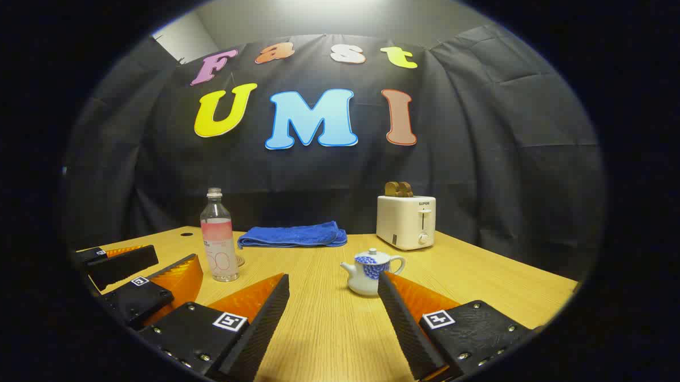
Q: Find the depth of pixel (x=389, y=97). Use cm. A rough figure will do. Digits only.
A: 71
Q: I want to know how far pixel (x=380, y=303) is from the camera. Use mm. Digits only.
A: 224
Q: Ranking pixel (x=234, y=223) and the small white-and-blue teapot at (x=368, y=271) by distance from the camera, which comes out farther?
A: pixel (x=234, y=223)
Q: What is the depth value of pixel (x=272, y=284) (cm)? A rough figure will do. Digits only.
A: 12
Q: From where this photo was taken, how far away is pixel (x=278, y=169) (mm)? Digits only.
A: 646
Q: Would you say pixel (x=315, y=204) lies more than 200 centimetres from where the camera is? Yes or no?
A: No
